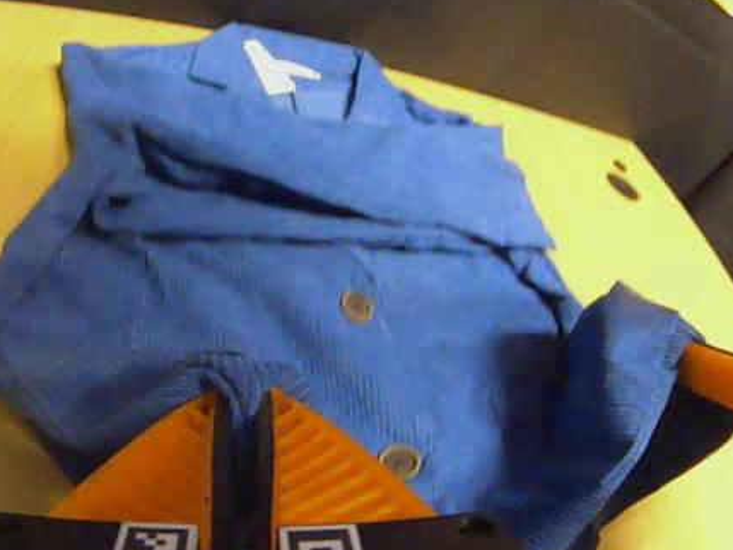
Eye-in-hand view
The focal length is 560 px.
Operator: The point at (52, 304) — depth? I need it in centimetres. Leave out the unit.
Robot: 25.0
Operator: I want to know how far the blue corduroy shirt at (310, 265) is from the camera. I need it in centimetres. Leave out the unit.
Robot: 33.5
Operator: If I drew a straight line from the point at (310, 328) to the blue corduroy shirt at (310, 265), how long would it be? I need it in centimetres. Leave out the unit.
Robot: 5.1
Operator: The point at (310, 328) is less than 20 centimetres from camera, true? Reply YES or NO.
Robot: NO
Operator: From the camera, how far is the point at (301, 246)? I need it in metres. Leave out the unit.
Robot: 0.343
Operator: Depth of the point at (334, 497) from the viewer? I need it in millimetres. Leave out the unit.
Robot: 98
